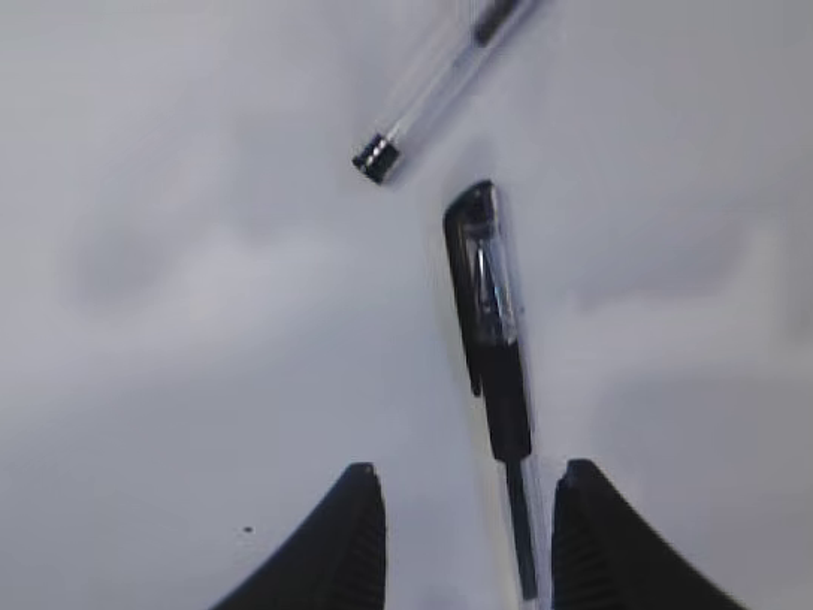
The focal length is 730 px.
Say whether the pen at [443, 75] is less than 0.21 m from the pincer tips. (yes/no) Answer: Yes
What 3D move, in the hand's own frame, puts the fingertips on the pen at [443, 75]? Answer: 0.004 m to the left, 0.057 m up, 0.073 m forward
